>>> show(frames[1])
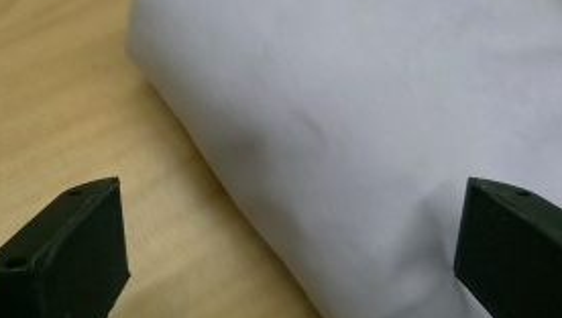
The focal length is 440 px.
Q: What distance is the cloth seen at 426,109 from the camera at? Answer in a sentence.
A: From the lens, the cloth seen at 426,109 is about 5.2 in away.
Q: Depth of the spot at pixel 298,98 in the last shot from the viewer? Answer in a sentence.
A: The spot at pixel 298,98 in the last shot sits 4.8 in from the camera.
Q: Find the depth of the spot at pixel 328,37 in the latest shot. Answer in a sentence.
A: The estimated depth of the spot at pixel 328,37 in the latest shot from the camera is 5.3 in.
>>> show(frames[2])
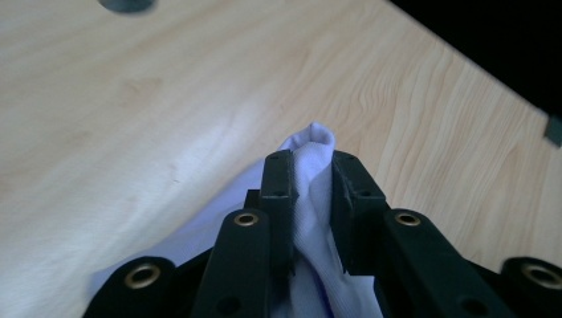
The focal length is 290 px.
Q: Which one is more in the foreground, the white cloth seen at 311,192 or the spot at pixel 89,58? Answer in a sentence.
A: For the white cloth seen at 311,192 versus the spot at pixel 89,58, closer to the camera is the white cloth seen at 311,192.
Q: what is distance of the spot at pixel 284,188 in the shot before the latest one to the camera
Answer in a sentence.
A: The picture puts the spot at pixel 284,188 in the shot before the latest one at a depth of 4.7 in.
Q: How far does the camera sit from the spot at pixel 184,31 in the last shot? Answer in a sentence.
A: The spot at pixel 184,31 in the last shot sits 10.2 in from the camera.
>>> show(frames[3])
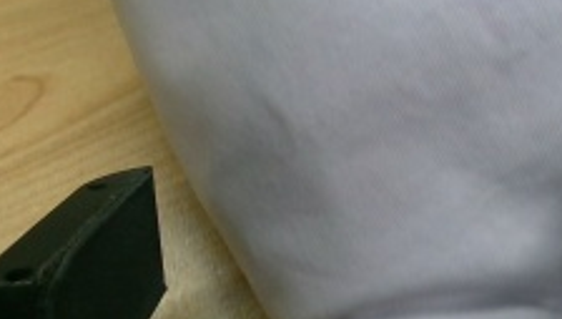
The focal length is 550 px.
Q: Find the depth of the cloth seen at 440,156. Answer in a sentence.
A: The distance between the camera and the cloth seen at 440,156 comes out to 3.3 in.
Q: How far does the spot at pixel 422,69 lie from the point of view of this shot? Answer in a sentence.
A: The picture puts the spot at pixel 422,69 at a depth of 3.3 in.
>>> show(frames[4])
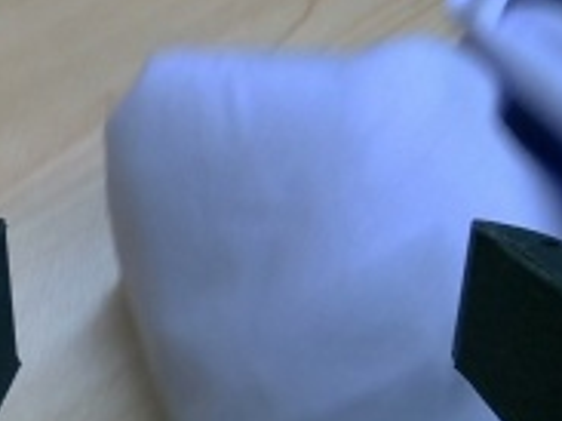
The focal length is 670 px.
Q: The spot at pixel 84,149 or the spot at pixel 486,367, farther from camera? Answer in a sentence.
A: Looking at the spot at pixel 84,149 and the spot at pixel 486,367, the one further back is the spot at pixel 84,149.
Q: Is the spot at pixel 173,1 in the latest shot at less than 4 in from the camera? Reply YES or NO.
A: NO.
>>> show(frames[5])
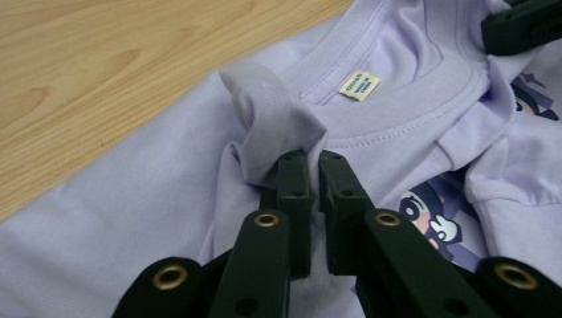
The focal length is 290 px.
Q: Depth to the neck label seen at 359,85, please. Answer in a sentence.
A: The neck label seen at 359,85 is at a depth of 5.9 in.
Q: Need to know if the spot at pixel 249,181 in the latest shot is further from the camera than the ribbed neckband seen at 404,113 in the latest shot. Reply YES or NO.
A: NO.
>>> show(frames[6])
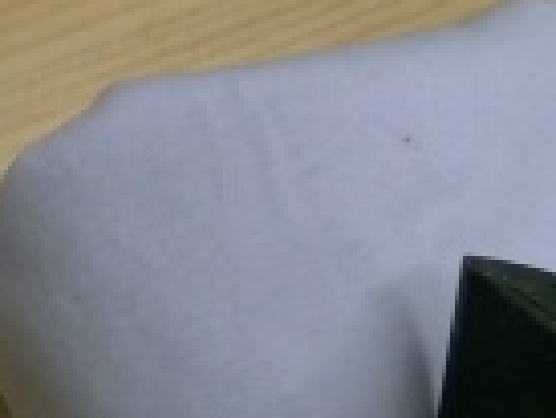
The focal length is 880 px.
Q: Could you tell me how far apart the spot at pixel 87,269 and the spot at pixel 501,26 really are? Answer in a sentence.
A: Measured in 3D, the distance from the spot at pixel 87,269 to the spot at pixel 501,26 is 4.0 in.
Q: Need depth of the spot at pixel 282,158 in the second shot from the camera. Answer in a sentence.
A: The spot at pixel 282,158 in the second shot appears at a camera distance of 4.3 in.
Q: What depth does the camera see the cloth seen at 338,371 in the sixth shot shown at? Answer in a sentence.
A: Along the camera's viewing axis, the cloth seen at 338,371 in the sixth shot shown is 3.9 in out.
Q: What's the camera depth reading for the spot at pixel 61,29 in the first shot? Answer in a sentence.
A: Seen from the camera, the spot at pixel 61,29 in the first shot lies at a depth of 6.1 in.
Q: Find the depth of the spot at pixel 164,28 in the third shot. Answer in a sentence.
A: The spot at pixel 164,28 in the third shot appears at a camera distance of 3.5 in.
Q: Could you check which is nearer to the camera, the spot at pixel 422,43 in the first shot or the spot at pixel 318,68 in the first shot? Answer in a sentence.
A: Of the two, the spot at pixel 422,43 in the first shot and the spot at pixel 318,68 in the first shot, the one nearest the camera is the spot at pixel 318,68 in the first shot.
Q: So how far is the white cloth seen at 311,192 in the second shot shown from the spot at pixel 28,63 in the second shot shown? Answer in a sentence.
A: A straight line from the white cloth seen at 311,192 in the second shot shown to the spot at pixel 28,63 in the second shot shown would be 9.2 in long.
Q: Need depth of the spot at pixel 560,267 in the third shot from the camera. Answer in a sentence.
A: Looking through the camera, the spot at pixel 560,267 in the third shot is about 3.5 in away.
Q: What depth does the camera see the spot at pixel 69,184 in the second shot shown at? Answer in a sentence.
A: The camera sees the spot at pixel 69,184 in the second shot shown at a depth of 7.1 in.
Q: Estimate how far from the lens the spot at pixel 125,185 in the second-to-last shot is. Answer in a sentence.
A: The z-distance from the camera to the spot at pixel 125,185 in the second-to-last shot is 4.3 in.
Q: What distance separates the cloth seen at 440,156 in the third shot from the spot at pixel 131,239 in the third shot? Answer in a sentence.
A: The vector from the cloth seen at 440,156 in the third shot to the spot at pixel 131,239 in the third shot has a length of 1.9 in.
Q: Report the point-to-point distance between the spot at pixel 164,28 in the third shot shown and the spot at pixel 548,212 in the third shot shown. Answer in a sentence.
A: From the spot at pixel 164,28 in the third shot shown to the spot at pixel 548,212 in the third shot shown it is 2.8 in.
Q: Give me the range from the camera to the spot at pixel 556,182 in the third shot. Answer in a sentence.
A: The depth of the spot at pixel 556,182 in the third shot is 3.5 in.
